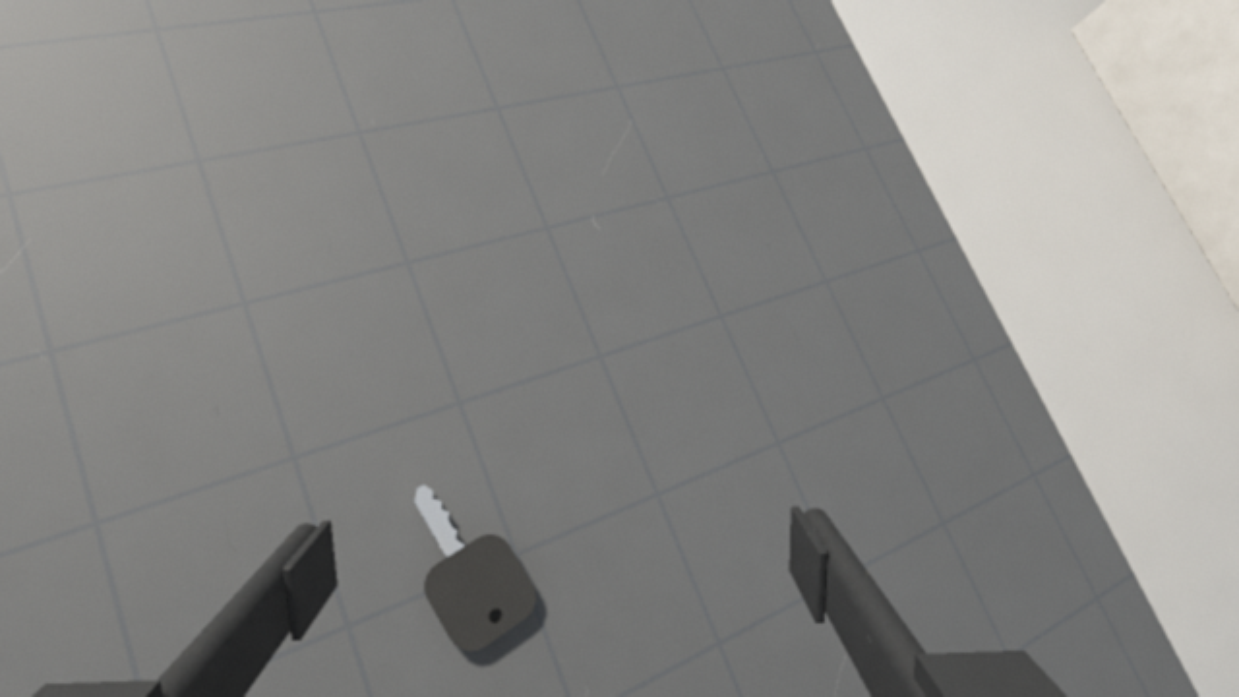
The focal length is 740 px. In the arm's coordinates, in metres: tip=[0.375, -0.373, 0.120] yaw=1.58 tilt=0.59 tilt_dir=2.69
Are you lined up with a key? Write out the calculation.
Key: at (473, 581)
Spot straight below the gripper: (519, 558)
Gap right in the picture: about -0.014 m
Gap up in the picture: about -0.006 m
Picture right, in the arm's axes = (cos(yaw), sin(yaw)) = (cos(1.58), sin(1.58)) = (-0.009, 1.000)
Picture up, in the arm's axes = (-sin(yaw), cos(yaw)) = (-1.000, -0.009)
Move = gap right * picture right + gap up * picture up = -0.014 * (-0.009, 1.000) + (-0.006) * (-1.000, -0.009) = (0.006, -0.014) m
New position = tip + move = (0.375, -0.373) + (0.006, -0.014) = (0.381, -0.387) m
Distance to move = sqrt(0.006^2 + (-0.014)^2) = 0.015 m
Lined up (within 0.02 m)? 0.015 < 0.02, so yes
